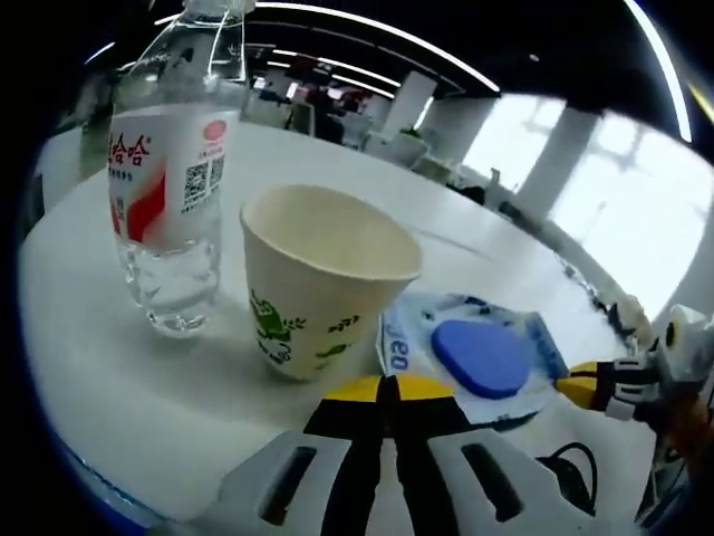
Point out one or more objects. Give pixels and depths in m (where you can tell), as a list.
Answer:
- clear water bottle [167, 190]
- paper cup [324, 279]: 0.066 m
- packet [480, 357]: 0.162 m

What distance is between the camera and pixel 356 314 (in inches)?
3.17

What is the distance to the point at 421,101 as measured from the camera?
427.9 cm

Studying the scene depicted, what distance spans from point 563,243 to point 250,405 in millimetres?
2718

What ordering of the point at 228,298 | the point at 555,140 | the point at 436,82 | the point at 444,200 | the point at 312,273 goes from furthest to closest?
1. the point at 436,82
2. the point at 555,140
3. the point at 444,200
4. the point at 228,298
5. the point at 312,273

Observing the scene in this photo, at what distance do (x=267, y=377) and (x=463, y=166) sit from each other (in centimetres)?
444.2

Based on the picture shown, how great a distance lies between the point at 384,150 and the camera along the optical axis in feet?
7.402

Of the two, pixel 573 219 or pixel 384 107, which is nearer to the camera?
pixel 573 219

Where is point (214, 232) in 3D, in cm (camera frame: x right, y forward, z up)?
(-7.4, 8.5, 1.9)

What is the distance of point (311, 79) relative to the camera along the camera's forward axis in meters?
2.124

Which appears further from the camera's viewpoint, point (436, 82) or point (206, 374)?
point (436, 82)

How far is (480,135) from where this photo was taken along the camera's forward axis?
3.431 m

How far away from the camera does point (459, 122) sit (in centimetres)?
399.6

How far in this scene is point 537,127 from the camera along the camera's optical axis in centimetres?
228.9

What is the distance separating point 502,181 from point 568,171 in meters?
1.107

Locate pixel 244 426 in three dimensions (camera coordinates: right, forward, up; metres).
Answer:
(-0.063, 0.079, -0.069)

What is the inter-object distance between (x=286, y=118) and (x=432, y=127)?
11.381 feet

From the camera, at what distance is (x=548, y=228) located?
6.958ft
